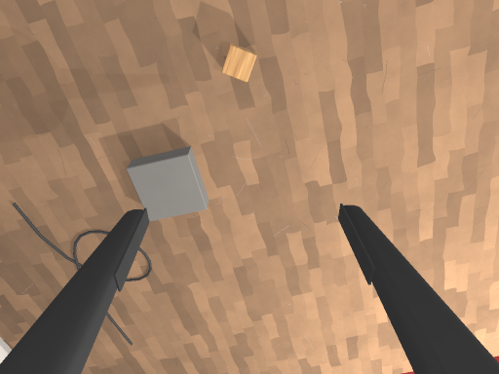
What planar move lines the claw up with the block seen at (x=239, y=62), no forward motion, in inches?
0.1 left and 0.5 up
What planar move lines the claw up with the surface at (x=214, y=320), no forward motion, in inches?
1.8 left and 14.2 down
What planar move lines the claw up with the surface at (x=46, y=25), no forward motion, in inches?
7.2 left and 1.7 up
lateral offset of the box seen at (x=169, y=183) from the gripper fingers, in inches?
3.2 left
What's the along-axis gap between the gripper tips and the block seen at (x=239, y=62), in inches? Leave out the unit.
9.0
